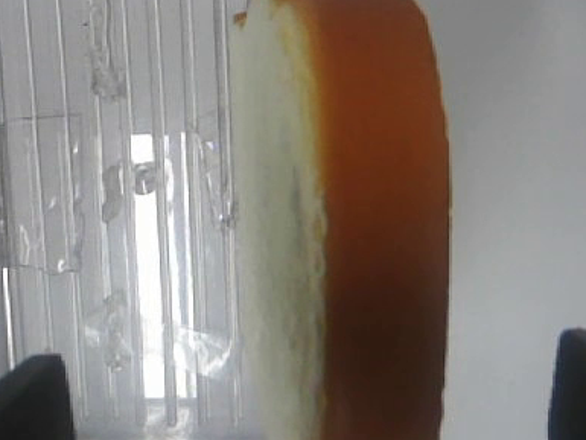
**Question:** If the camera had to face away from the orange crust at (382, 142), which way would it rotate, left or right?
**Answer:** Left.

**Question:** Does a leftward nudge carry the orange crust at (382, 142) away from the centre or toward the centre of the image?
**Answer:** Toward the centre.

